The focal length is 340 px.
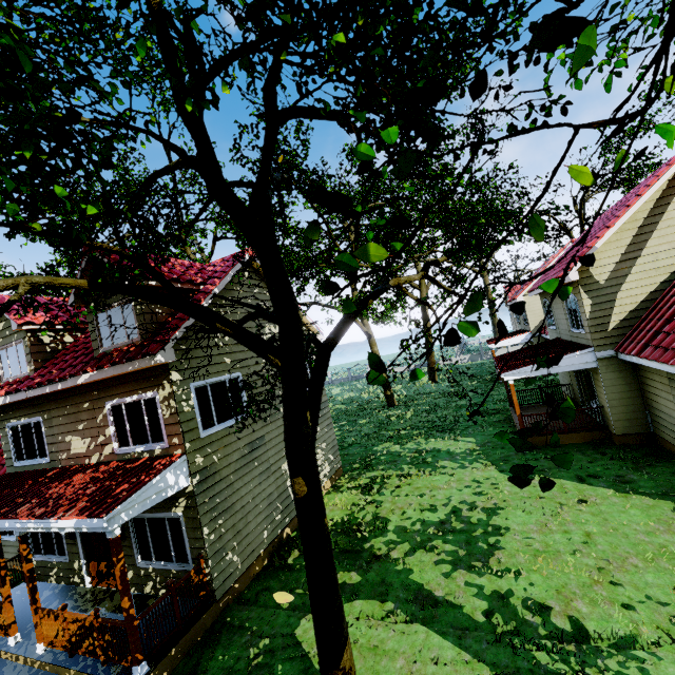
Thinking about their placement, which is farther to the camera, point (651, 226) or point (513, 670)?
point (651, 226)

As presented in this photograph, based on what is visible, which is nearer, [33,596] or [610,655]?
[610,655]

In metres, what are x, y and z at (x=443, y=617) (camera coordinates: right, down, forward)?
(2.06, 5.45, 6.57)

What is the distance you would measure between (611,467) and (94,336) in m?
15.8

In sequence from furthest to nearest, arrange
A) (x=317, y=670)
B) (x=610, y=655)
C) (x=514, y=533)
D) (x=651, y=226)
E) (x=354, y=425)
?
1. (x=354, y=425)
2. (x=651, y=226)
3. (x=514, y=533)
4. (x=317, y=670)
5. (x=610, y=655)

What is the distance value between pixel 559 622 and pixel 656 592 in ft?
6.28

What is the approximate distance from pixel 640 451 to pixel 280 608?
12207 mm

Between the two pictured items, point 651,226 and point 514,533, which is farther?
point 651,226

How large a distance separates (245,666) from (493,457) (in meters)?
10.7

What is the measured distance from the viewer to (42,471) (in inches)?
393

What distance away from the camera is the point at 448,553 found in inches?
330

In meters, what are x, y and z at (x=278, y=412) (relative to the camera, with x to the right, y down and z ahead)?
(-2.04, 2.63, 11.77)

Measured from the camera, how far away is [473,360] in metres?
45.3

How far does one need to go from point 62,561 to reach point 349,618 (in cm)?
913

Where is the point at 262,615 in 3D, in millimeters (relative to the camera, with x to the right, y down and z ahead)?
(-1705, 6282, 7629)

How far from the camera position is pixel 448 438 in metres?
16.7

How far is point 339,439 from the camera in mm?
20953

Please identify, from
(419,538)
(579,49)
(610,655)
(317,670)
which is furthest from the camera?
(419,538)

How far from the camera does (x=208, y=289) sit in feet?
31.6

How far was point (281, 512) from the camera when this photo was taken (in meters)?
10.7

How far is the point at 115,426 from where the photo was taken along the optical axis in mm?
9000

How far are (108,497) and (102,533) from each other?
3907mm

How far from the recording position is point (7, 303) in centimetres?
475
